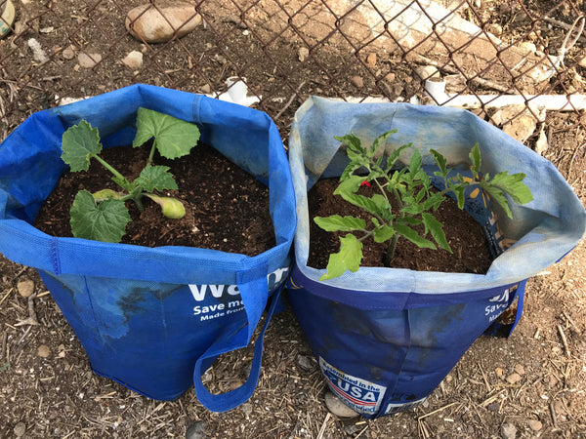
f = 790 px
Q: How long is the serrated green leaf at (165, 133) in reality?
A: 0.091 metres
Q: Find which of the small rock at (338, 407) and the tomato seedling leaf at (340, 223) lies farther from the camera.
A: The small rock
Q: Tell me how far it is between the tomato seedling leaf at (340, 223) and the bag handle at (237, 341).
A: 0.223 metres
